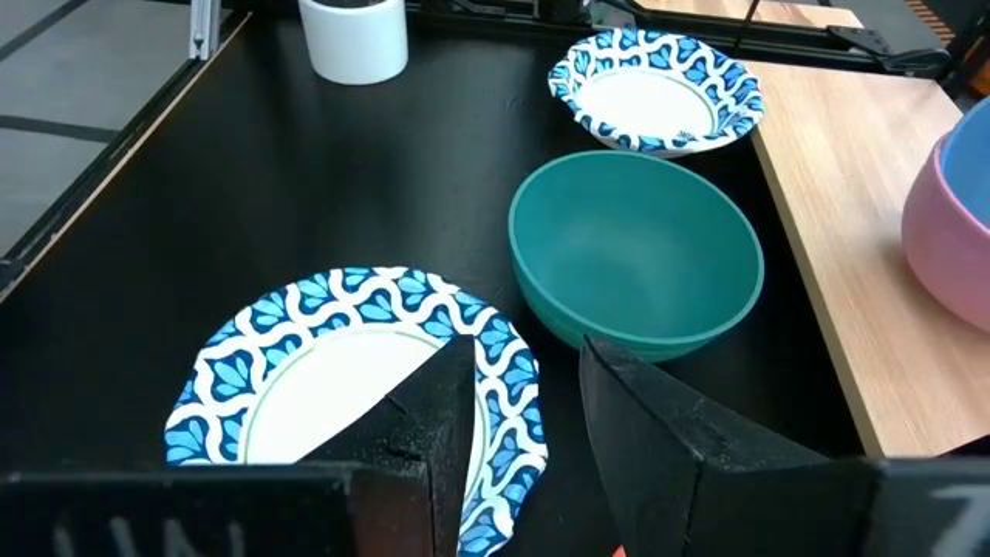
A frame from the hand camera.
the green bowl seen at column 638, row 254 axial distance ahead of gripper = 246 millimeters
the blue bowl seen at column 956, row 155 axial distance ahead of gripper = 207 millimeters
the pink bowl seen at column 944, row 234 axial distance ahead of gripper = 162 millimeters
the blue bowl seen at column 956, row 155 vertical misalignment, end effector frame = up 21 millimeters
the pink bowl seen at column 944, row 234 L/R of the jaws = right
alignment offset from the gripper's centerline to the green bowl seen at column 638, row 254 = right 89 millimeters, down 54 millimeters
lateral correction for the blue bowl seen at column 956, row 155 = right
